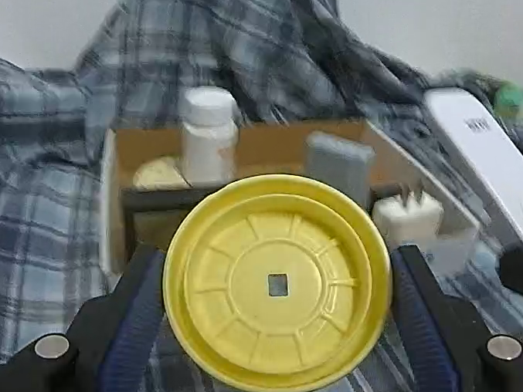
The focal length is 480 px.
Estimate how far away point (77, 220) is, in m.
0.32
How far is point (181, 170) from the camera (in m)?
0.32
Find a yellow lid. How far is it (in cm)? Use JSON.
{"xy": [276, 277], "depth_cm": 11.6}
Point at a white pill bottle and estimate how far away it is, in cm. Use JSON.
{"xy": [207, 109], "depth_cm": 28.4}
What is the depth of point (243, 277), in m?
0.12
